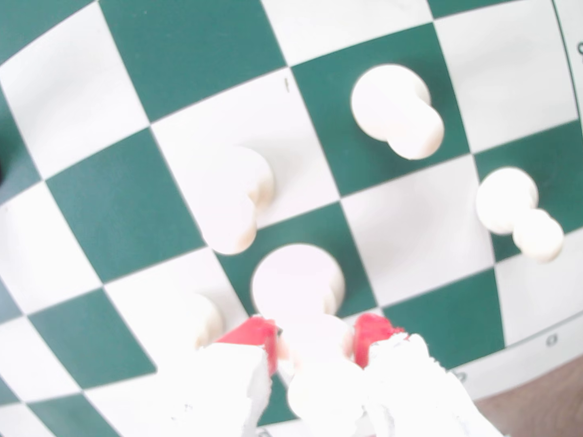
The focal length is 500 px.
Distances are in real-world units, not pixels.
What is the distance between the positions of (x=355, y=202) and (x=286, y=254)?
0.075 ft

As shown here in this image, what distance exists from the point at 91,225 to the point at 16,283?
0.134 ft

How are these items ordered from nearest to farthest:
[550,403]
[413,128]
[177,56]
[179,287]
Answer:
1. [413,128]
2. [177,56]
3. [179,287]
4. [550,403]

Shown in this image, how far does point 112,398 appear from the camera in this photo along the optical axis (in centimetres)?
16.3

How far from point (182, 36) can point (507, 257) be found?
0.112m

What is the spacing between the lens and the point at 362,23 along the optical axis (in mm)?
112

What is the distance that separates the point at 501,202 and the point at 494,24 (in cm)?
4.9

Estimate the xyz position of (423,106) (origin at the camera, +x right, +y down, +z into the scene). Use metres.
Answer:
(0.027, -0.023, 0.097)

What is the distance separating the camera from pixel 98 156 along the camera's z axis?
125 mm

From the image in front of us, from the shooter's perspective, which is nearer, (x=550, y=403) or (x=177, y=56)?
(x=177, y=56)

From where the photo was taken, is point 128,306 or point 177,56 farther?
point 128,306

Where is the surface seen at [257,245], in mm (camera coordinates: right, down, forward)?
(-9, 7, 137)

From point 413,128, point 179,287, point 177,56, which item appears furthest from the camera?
point 179,287

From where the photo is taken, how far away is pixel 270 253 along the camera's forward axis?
13.8 centimetres

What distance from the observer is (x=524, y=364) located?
161 millimetres

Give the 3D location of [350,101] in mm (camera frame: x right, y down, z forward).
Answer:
(14, -29, 120)

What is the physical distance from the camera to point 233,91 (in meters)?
0.119

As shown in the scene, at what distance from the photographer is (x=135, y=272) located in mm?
140

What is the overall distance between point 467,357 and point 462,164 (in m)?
0.071

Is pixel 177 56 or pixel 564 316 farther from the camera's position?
pixel 564 316

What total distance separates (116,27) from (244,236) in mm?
63

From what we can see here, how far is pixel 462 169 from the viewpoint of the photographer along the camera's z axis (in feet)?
0.422

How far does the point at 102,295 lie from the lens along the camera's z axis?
144 mm
